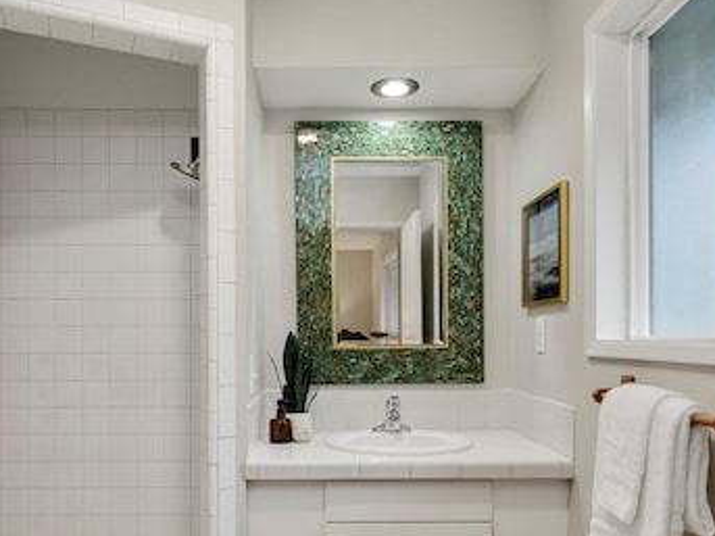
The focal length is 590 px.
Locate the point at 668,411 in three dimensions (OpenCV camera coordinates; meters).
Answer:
(0.60, 0.28, 1.16)

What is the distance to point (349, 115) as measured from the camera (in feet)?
8.13

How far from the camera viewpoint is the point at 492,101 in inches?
96.2

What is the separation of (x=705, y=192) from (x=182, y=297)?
69.9 inches

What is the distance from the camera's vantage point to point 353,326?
2.41 metres

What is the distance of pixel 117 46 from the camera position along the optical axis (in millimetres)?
1763

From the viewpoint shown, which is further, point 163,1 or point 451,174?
point 451,174

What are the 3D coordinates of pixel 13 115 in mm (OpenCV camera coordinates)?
(-1343, -582, 2338)

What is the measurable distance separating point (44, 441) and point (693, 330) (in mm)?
2229

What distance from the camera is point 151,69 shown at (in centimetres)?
241

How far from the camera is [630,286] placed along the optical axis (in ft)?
5.61

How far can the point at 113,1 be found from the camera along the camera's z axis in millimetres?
1680

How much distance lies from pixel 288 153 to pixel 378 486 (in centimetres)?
137

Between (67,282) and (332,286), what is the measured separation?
1.04 m

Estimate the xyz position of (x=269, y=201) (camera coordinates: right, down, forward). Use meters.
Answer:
(-0.36, -0.26, 2.42)

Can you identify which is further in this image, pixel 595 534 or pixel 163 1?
pixel 163 1

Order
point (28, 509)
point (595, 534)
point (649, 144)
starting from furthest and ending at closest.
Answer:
1. point (28, 509)
2. point (649, 144)
3. point (595, 534)

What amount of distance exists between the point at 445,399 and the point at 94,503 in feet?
4.76

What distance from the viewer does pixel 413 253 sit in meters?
2.48

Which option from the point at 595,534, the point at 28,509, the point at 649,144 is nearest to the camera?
the point at 595,534

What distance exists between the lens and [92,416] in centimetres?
225

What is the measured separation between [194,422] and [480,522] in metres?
1.16
